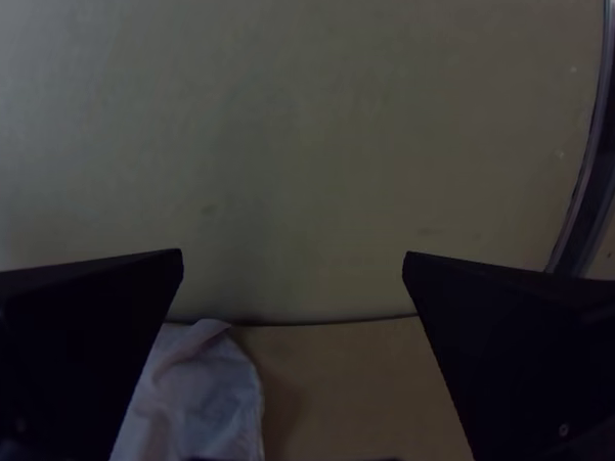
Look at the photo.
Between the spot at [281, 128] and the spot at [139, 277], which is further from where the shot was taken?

The spot at [281, 128].

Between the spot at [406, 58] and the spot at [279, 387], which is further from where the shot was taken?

The spot at [279, 387].

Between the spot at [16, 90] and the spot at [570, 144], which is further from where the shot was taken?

The spot at [570, 144].

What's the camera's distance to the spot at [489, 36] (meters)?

0.276 meters.

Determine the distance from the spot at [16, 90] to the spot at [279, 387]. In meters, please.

0.487 meters.

